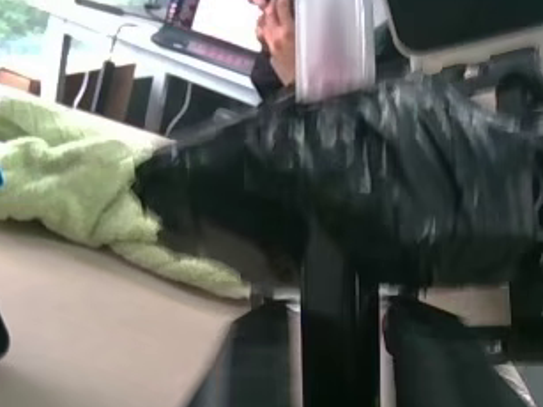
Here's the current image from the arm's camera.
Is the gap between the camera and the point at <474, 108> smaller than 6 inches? Yes.
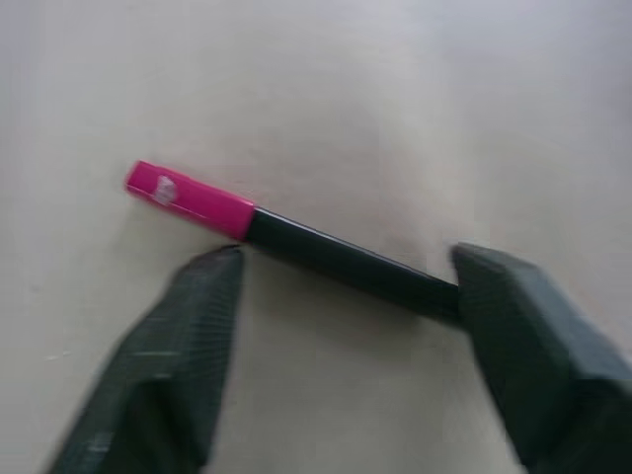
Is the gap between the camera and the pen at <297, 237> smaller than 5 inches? Yes.
